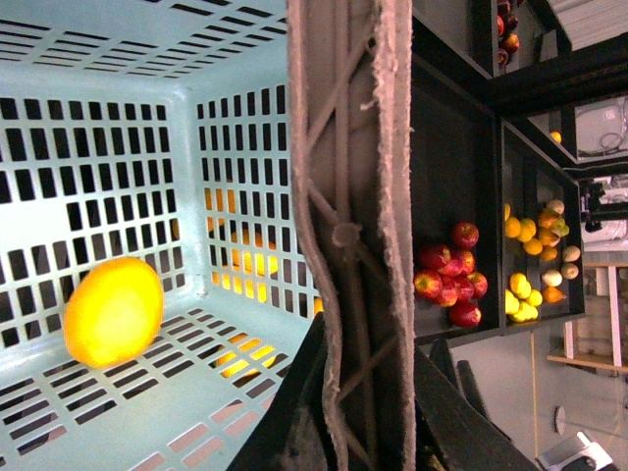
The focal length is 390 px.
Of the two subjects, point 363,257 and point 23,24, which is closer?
point 363,257

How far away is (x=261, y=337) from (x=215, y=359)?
0.041 m

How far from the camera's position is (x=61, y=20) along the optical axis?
0.604 feet

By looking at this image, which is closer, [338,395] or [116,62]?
[338,395]

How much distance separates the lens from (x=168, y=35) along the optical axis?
0.217 metres

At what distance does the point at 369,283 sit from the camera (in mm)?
71

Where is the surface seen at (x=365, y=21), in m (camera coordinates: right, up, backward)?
(0.009, 0.037, -0.065)

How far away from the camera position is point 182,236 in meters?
0.345

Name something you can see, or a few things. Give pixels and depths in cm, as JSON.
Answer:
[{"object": "basket", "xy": [87, 147], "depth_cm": 28.7}, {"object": "roundish yellow-orange lemon", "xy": [114, 311], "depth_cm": 27.2}]

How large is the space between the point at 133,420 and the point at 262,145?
0.202 m

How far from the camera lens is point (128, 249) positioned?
312mm

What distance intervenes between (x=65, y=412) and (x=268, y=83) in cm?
25.4

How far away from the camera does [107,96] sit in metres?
0.290

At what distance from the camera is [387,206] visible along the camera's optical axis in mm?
67

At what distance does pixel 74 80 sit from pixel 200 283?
187mm

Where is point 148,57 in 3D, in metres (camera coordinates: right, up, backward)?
(-0.106, 0.117, -0.249)

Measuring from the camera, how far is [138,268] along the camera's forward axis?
29.4cm

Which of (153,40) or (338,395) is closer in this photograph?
(338,395)
